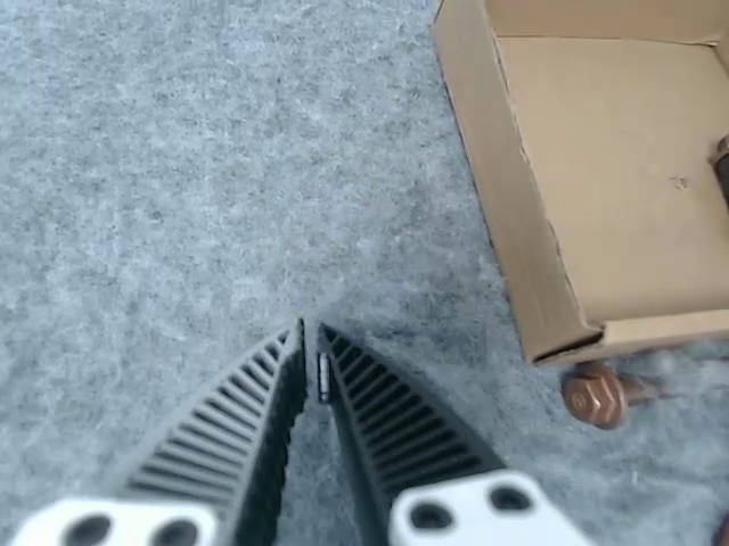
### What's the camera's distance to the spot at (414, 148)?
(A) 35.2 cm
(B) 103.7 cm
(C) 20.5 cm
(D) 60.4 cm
C

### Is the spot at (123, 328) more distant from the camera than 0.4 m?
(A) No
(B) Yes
A

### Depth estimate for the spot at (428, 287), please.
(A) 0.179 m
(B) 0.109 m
A

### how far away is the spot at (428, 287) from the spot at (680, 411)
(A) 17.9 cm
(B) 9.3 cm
B

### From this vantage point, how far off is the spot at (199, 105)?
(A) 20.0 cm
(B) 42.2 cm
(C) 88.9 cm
A

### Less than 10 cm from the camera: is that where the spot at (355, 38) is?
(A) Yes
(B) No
B

